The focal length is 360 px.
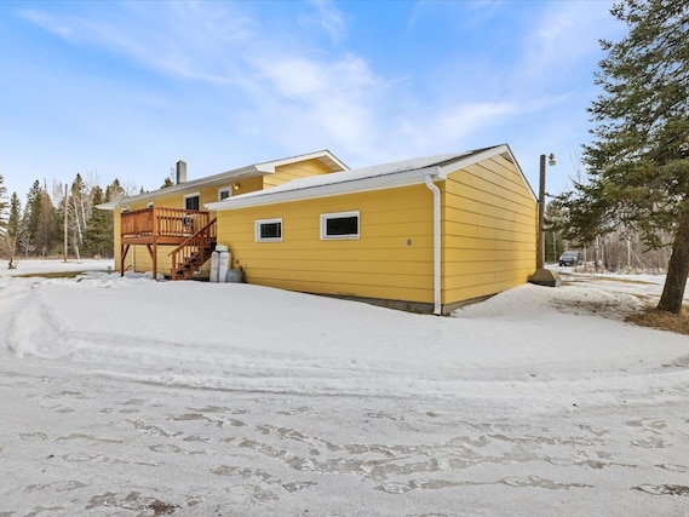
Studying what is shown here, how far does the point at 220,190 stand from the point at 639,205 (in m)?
12.7

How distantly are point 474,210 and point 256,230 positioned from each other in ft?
19.1

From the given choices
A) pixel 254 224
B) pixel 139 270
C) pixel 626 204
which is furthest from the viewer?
pixel 139 270

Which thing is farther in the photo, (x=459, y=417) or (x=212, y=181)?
(x=212, y=181)

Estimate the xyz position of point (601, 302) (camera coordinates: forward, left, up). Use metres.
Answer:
(8.69, -6.15, -1.04)

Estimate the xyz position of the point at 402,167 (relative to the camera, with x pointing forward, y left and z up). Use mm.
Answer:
(8811, -1426, 2230)

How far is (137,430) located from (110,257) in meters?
43.4

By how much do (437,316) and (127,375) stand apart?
4.98 m

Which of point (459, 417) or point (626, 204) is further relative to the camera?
point (626, 204)

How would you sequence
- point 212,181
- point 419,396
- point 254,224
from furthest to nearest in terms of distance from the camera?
point 212,181 → point 254,224 → point 419,396

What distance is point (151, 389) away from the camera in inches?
133

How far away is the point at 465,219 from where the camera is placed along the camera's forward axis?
25.0 ft

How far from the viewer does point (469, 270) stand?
7776 millimetres

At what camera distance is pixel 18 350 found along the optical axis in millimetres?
4536

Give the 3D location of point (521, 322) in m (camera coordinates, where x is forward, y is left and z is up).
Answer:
(6.36, -3.11, -1.13)

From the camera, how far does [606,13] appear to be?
8576 mm

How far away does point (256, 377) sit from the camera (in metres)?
3.74

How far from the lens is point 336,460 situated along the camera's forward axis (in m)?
2.22

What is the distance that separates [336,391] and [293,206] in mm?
6522

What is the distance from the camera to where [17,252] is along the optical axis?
41273mm

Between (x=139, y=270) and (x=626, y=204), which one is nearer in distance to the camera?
(x=626, y=204)

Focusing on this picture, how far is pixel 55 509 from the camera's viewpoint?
172cm

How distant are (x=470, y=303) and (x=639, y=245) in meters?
22.7
